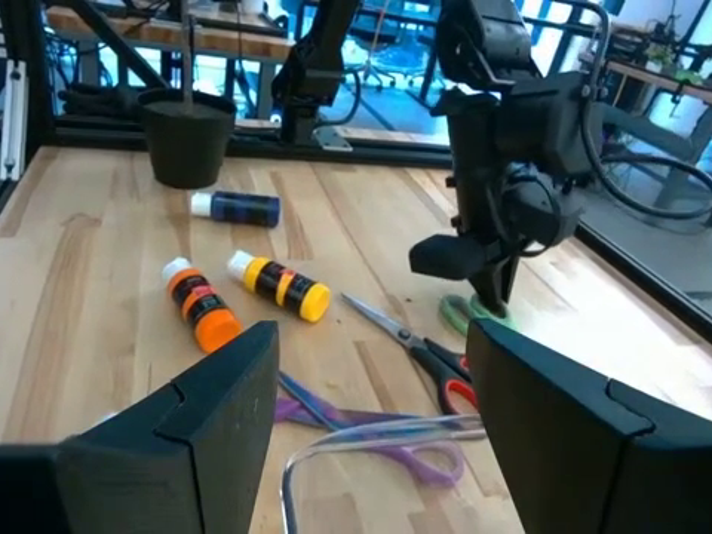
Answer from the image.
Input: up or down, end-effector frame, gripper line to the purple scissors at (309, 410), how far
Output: In the wrist camera image, the vertical offset of the purple scissors at (309, 410) from the gripper's pointing line is 16.4 centimeters down.
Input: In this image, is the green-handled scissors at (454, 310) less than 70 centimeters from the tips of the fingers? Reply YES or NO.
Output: YES
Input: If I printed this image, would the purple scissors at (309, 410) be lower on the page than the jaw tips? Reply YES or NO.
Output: YES.
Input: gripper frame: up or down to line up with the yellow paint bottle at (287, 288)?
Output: To aim directly at the yellow paint bottle at (287, 288), the end effector must shift, in its own frame, down.
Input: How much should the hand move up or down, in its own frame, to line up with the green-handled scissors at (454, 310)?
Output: In the gripper frame, the vertical correction needed to align with the green-handled scissors at (454, 310) is 15.8 centimeters down.
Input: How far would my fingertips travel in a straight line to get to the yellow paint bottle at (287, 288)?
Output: The straight-line distance between the gripper tips and the yellow paint bottle at (287, 288) is 32.3 centimeters.
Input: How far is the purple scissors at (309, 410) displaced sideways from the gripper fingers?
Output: The lateral shift required before the jaws line up with the purple scissors at (309, 410) is 3.3 centimeters to the left.
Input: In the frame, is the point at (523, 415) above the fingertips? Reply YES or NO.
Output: NO.
